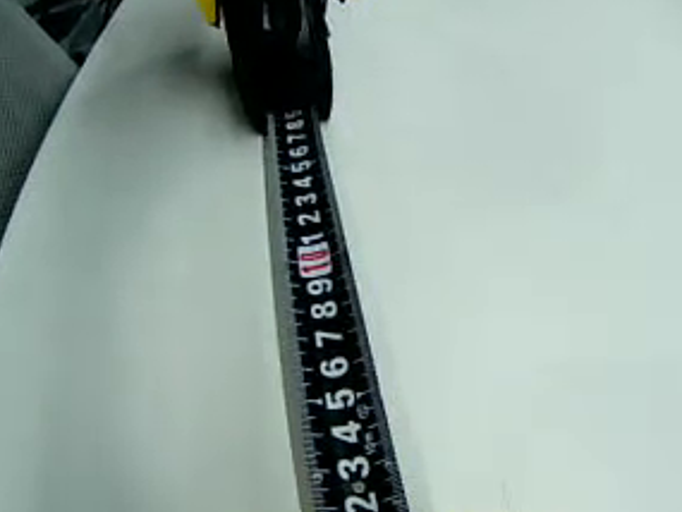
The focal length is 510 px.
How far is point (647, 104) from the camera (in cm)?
22.9
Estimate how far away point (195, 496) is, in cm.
13.5
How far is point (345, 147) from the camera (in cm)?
21.7
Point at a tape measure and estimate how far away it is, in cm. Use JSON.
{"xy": [357, 506], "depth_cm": 12.6}
